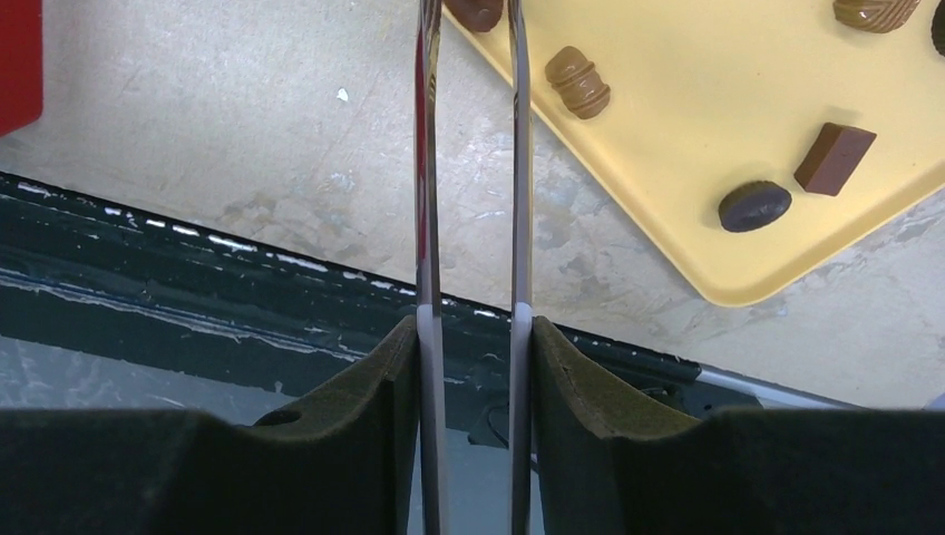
Would the dark chocolate at 756,203 appear on the right or left if this photo were shown mirrored?
(a) left (b) right
(a)
If the dark chocolate at 756,203 must end up exactly halfway across the photo, which way does it travel, right or left?
(a) left (b) right
(a)
